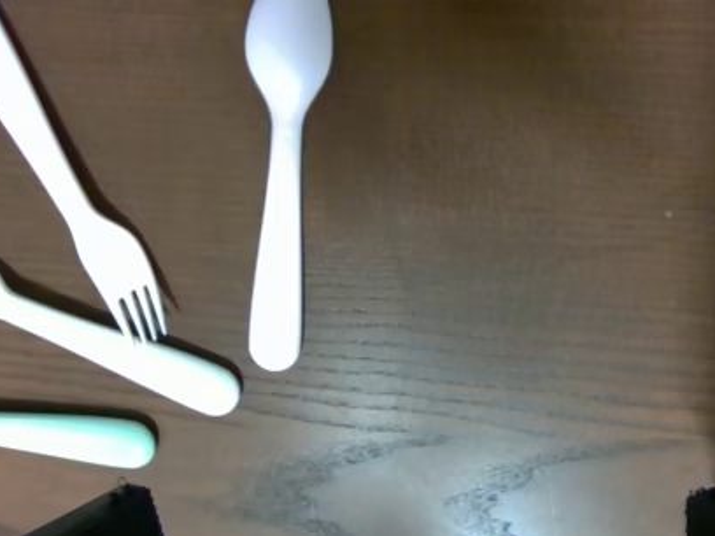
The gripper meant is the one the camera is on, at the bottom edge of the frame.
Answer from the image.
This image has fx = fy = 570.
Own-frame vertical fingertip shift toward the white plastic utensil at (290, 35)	up
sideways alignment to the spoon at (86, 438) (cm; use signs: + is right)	-15
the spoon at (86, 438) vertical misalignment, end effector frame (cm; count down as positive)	9
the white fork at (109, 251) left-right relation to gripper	left
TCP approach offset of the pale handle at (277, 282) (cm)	15
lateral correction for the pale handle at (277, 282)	left
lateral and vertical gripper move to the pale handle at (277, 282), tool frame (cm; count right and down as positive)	[-6, 2]
